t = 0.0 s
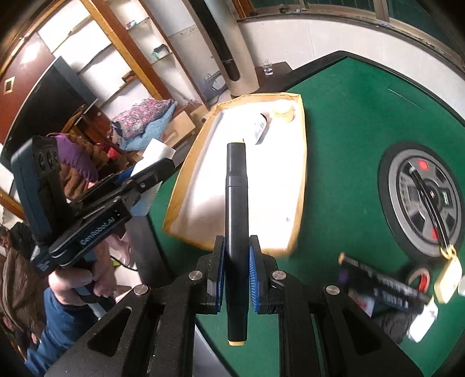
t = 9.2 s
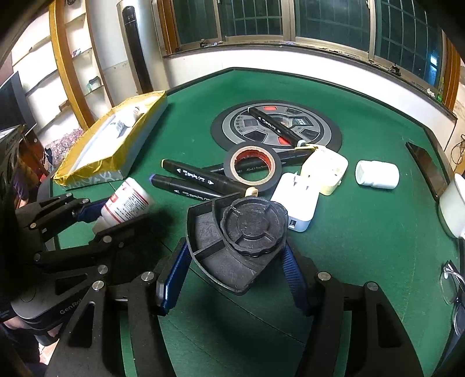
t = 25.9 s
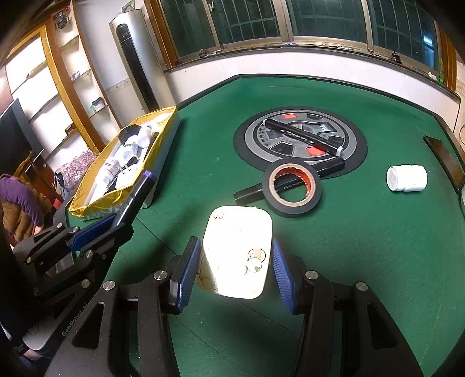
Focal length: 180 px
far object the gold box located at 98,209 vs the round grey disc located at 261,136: the round grey disc
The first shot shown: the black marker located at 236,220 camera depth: 10.6 cm
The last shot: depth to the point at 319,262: 13.4 cm
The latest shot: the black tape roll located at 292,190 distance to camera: 19.2 cm
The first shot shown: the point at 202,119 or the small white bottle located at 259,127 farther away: the point at 202,119
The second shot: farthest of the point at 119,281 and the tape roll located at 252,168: the tape roll located at 252,168
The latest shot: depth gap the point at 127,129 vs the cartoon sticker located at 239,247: 23.1 cm
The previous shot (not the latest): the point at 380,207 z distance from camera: 15.7 cm
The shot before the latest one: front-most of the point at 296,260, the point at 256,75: the point at 296,260
